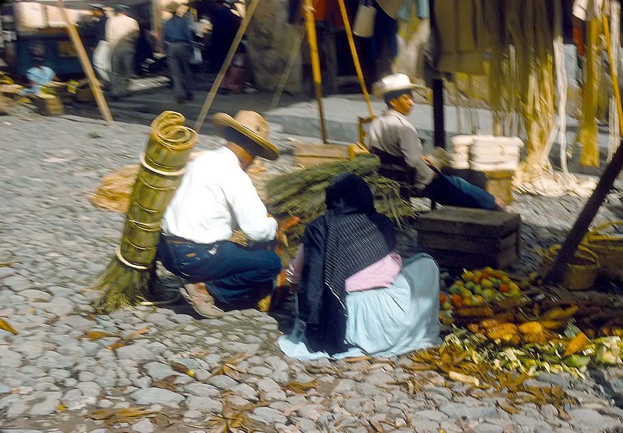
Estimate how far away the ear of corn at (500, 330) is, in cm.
478.5
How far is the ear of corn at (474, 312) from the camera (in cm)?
512.1
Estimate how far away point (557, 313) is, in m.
5.047
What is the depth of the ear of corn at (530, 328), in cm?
477.5
